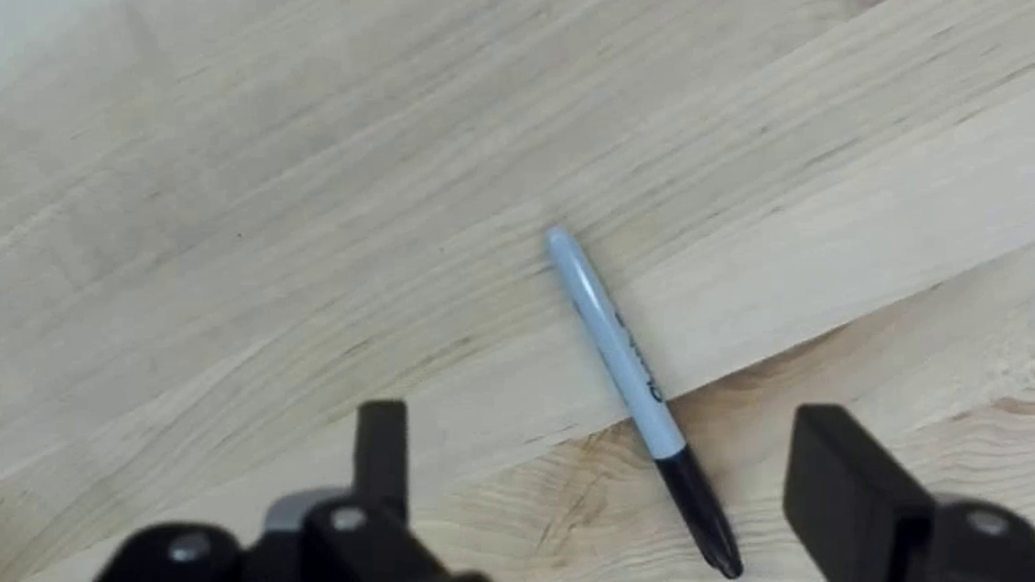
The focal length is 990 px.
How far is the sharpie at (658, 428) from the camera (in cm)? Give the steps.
Actual span ≈ 13.9 cm
Edge pixels: (553, 226), (736, 578)
Span in pixels = √((736 − 553)² + (578 − 226)²) = 397 px
Distance = focal length × actual span ÷ span in pixels = 990 × 13.9 ÷ 397 = 34.7 cm
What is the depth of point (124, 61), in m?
0.354
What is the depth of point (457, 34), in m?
0.322
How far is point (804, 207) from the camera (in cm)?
31.1
